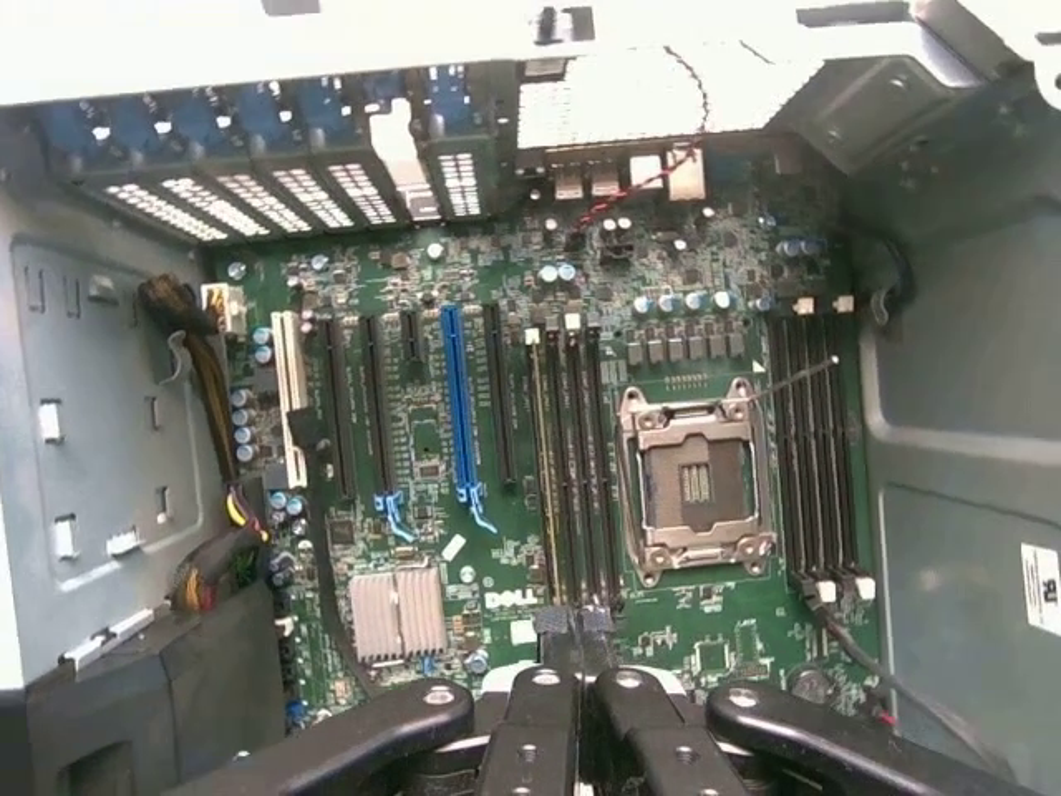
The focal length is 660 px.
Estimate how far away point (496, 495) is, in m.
0.337
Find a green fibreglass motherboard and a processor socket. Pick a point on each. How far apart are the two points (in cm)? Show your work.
Green fibreglass motherboard: pixel (542, 405), depth ≈ 33.3 cm
Processor socket: pixel (693, 498), depth ≈ 33.7 cm
Offset across the image ≈ 9.2 cm
Depth offset = 33.7 − 33.3 = 0.4 cm
Straight-line distance = √(offset across the image² + depth offset²) = √(9.2² + 0.4²) = 9.2 cm
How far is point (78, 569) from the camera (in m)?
0.218
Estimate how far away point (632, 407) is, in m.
0.337
